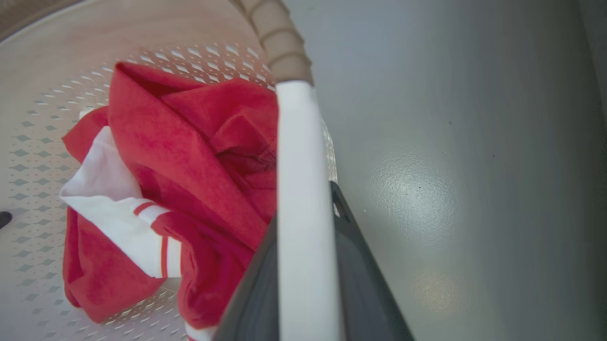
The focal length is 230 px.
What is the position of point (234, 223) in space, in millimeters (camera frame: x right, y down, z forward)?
(-40, 32, 134)

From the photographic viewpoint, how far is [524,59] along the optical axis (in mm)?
181

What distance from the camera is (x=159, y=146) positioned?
142mm

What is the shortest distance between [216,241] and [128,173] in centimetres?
8.7

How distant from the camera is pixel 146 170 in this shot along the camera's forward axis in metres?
0.154

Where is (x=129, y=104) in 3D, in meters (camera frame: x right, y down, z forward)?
(-0.110, -0.041, 0.144)

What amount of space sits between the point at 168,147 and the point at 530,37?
28.0cm

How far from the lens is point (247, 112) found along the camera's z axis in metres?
0.156

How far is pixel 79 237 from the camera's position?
173 millimetres

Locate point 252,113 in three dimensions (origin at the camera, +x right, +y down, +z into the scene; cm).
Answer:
(-3.4, -3.8, 15.7)

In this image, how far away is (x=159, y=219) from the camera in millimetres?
132

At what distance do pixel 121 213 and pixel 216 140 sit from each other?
75 millimetres

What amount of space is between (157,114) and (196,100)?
0.082 feet

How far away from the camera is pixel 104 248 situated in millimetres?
171

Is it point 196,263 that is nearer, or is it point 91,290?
point 196,263

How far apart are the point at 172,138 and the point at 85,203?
0.251 ft

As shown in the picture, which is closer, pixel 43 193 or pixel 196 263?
pixel 196 263

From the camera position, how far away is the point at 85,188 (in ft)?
0.499

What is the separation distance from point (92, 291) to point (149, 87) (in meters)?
0.153

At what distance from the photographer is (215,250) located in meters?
0.130
